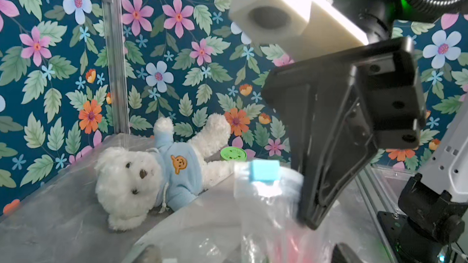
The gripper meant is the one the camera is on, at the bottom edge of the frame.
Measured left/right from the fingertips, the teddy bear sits 0.166m to the left.
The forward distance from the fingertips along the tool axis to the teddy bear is 0.310m.
